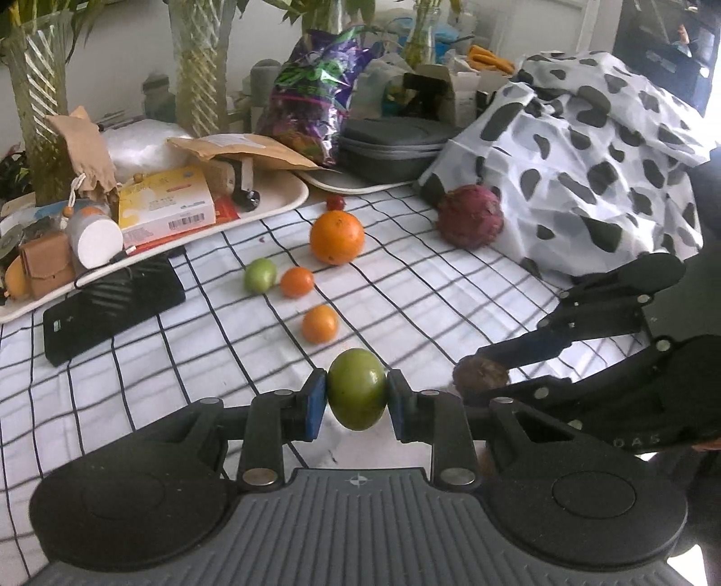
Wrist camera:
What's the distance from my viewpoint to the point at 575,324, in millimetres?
157 millimetres.
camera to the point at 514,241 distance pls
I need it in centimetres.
37.5 centimetres.
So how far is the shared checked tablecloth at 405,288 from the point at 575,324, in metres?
0.177 metres.
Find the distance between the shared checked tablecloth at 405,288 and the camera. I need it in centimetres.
31.5 centimetres.
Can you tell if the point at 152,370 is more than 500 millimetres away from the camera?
No.
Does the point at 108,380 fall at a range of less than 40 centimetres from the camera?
Yes.
